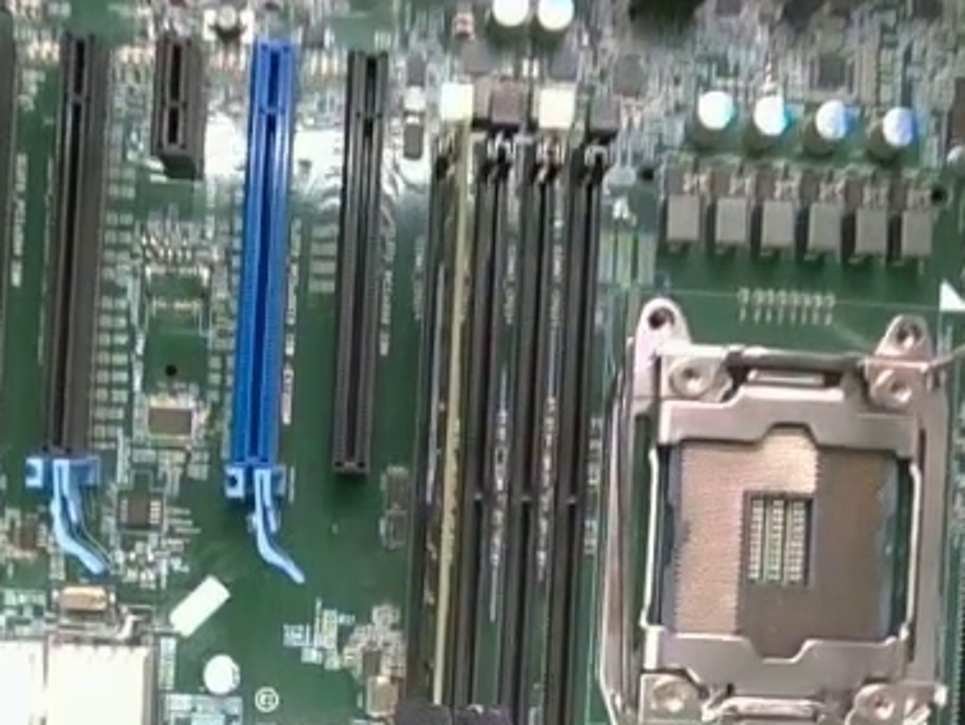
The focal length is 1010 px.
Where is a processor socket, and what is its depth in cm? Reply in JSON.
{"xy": [772, 476], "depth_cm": 22.2}
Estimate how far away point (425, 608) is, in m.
0.221
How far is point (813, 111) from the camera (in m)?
0.226
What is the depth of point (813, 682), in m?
0.220
